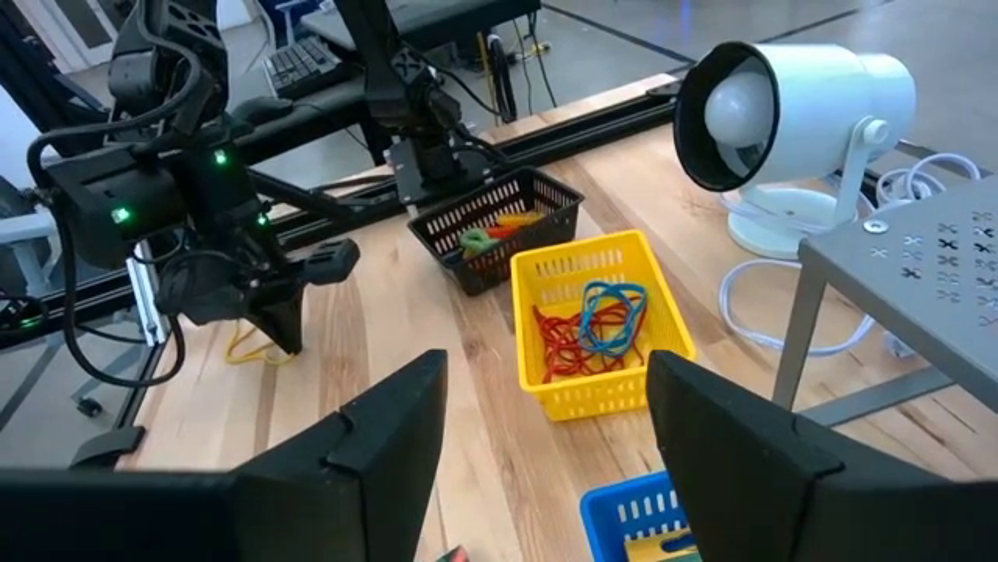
The blue basket at [632, 509]: how do the jaws need to move on all three axes to get there?
A) right by 6.0 cm, then up by 15.2 cm, then forward by 11.4 cm
B) left by 6.0 cm, then down by 15.2 cm, then forward by 11.4 cm
C) right by 6.0 cm, then down by 15.2 cm, then forward by 11.4 cm
D) left by 6.0 cm, then up by 15.2 cm, then forward by 11.4 cm
C
Distance of the yellow tray at [612, 258] from the lens?
A) 175.8 cm
B) 88.1 cm
C) 44.2 cm
C
How far to the side of the end effector does the yellow tray at [612, 258] lie?
A) left by 8.7 cm
B) right by 8.7 cm
B
